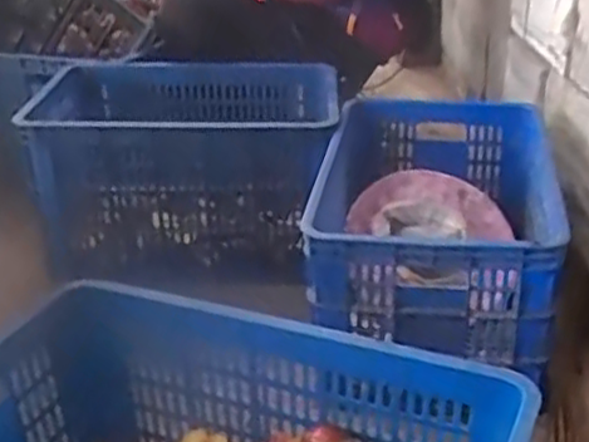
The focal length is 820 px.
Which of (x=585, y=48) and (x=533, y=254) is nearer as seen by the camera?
(x=533, y=254)

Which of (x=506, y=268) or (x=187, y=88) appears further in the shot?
(x=187, y=88)

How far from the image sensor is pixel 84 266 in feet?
5.14

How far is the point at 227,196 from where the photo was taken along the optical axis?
4.832 feet

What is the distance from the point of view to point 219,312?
34.65 inches

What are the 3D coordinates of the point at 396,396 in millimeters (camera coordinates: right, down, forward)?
(104, 180, 836)

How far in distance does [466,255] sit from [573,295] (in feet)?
1.47

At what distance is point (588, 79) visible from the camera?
1369 millimetres

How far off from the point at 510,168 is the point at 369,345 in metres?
0.80

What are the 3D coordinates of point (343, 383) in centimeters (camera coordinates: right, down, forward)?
(5.1, 17.0, 85.5)

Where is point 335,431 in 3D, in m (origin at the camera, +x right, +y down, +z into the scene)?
(0.044, 0.224, 0.874)

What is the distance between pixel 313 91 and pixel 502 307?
0.81 metres

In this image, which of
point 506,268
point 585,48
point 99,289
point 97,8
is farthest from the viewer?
point 97,8

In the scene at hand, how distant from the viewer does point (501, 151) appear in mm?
1489

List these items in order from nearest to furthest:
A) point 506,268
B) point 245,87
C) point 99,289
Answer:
point 99,289, point 506,268, point 245,87

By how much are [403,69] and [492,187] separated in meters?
0.86

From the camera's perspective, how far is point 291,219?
1489 millimetres

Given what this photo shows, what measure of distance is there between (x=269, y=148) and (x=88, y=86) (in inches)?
19.22

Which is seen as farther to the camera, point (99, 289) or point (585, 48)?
point (585, 48)

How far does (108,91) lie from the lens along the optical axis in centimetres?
173.0

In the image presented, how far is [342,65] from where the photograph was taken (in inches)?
79.02

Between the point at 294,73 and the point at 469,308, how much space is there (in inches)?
30.98

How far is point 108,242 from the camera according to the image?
1539 mm
